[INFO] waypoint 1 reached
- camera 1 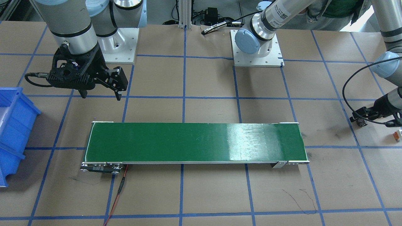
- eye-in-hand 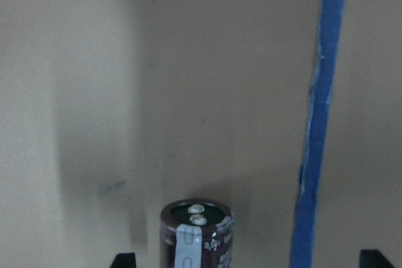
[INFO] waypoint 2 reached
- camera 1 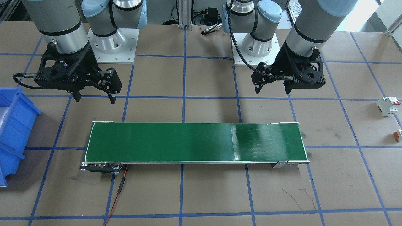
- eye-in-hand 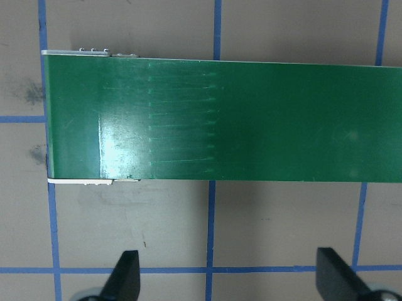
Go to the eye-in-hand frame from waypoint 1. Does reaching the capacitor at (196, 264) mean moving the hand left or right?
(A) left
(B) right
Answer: (A) left
